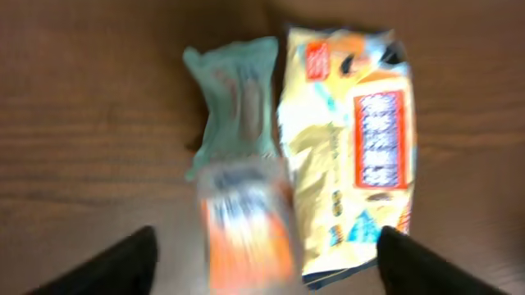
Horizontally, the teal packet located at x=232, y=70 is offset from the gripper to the left.
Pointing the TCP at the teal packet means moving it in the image up.
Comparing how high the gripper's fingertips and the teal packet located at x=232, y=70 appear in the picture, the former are lower.
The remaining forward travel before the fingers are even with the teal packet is 13.2 cm.
